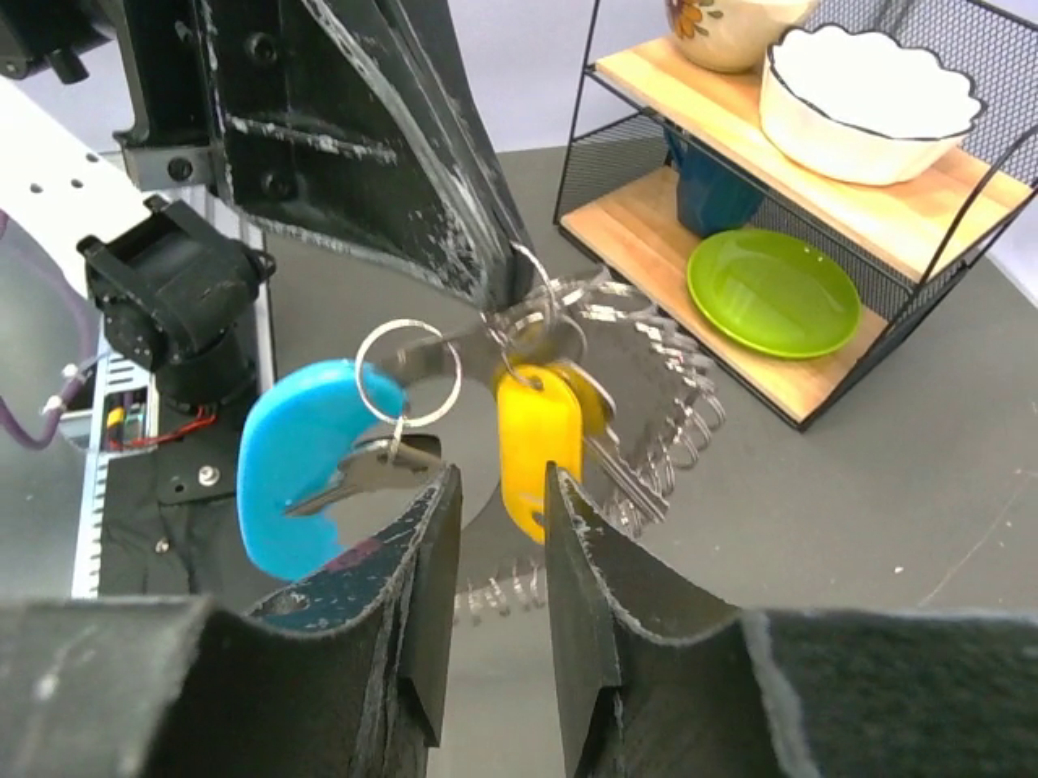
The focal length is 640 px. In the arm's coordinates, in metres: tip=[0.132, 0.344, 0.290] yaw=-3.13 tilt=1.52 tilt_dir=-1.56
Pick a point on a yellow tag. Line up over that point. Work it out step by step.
Yellow tag: at (539, 420)
Going straight down, the gripper lands at: (464, 715)
Error right in the image ≈ 0.007 m
Error up in the image ≈ 0.006 m
Image right, in the arm's axes = (cos(yaw), sin(yaw)) = (cos(-3.13), sin(-3.13)) = (-1.000, -0.012)
Image up, in the arm's axes = (-sin(yaw), cos(yaw)) = (0.012, -1.000)
Move = error right * image right + error up * image up = 0.007 * (-1.000, -0.012) + 0.006 * (0.012, -1.000) = (-0.007, -0.006) m
Goal = tip + move = (0.132, 0.344) + (-0.007, -0.006) = (0.125, 0.338) m
Length of the move = sqrt((-0.007)^2 + (-0.006)^2) = 0.009 m
Lined up before moving (within 0.02 m)? 0.009 < 0.02, so yes
